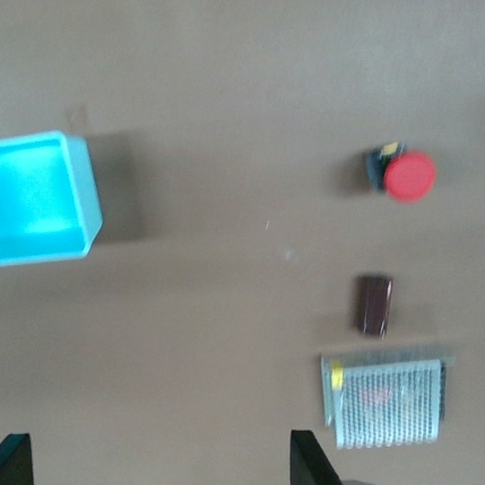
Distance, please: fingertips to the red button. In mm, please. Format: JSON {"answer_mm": 296}
